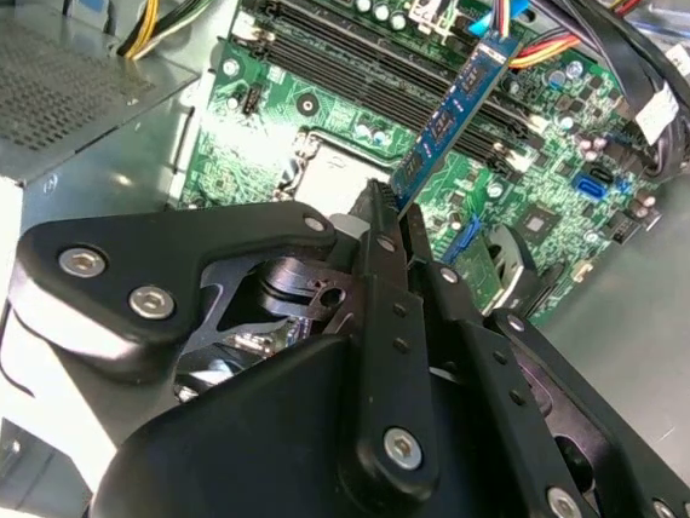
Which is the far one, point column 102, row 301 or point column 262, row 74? point column 262, row 74
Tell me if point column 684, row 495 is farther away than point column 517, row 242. no
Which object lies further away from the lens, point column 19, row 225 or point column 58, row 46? point column 58, row 46
